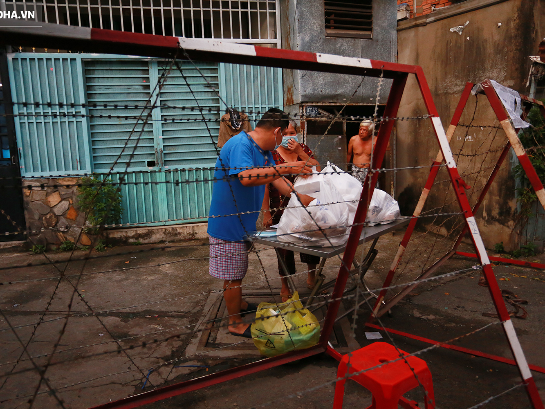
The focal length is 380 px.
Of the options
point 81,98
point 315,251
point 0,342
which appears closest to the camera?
point 315,251

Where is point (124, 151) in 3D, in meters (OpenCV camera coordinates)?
(-2.34, -0.83, 5.90)

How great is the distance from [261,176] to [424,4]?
8861mm

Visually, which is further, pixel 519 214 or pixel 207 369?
pixel 519 214

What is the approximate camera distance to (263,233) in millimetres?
3147

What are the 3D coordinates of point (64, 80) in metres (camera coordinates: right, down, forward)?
(-3.24, -1.93, 5.79)

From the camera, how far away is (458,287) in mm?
4161

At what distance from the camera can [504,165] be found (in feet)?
17.1

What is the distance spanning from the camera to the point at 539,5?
484 cm

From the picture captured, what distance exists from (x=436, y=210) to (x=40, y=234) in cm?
652

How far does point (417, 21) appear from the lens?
20.5 ft

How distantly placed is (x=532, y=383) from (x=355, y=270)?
1.52m

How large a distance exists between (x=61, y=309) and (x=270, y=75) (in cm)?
472

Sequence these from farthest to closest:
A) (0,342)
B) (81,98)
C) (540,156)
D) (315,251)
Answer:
(81,98)
(540,156)
(0,342)
(315,251)

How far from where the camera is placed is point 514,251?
16.9 ft

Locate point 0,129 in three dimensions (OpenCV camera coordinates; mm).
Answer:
(-4187, -1160, 5701)

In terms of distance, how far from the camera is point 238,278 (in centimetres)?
304

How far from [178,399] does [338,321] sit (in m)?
1.37

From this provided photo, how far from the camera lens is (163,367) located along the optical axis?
2717 mm

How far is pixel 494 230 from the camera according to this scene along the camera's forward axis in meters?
5.39

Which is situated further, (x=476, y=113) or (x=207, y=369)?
(x=476, y=113)

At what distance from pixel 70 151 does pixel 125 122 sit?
3.19 feet

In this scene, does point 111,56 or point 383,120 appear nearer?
point 383,120
